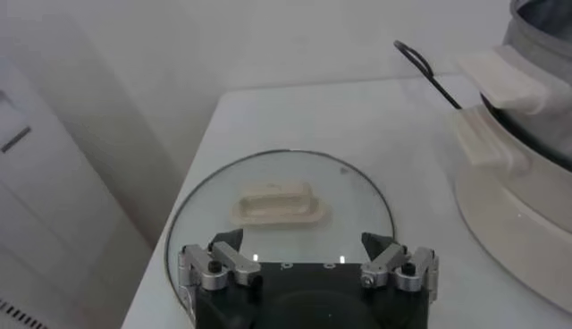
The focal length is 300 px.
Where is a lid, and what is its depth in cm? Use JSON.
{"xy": [323, 240], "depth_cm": 34.0}
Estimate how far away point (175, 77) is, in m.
0.610
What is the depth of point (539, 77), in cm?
20.3
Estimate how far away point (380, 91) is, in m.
0.571
